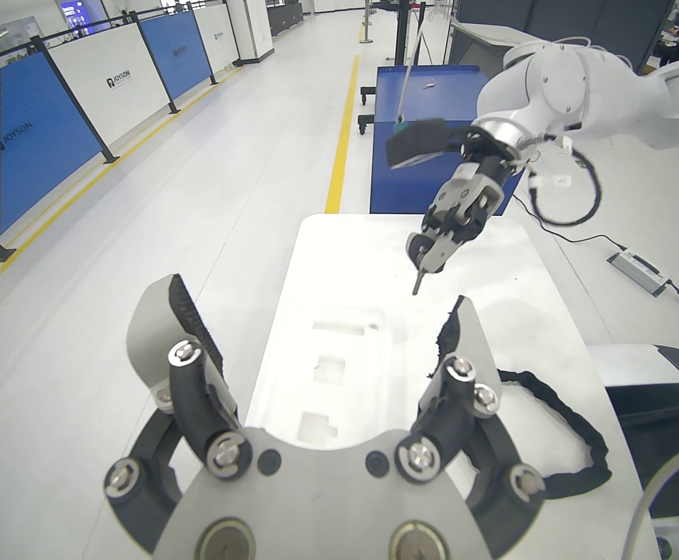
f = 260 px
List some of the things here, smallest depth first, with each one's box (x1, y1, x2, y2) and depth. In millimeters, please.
1. black fabric loop: [498, 370, 612, 499]; 304 mm
2. white plastic tray: [246, 215, 641, 560]; 442 mm
3. white partition panel: [49, 24, 169, 144]; 2472 mm
4. blue partition panel: [141, 13, 211, 99]; 3225 mm
5. white partition panel: [194, 4, 239, 73]; 3949 mm

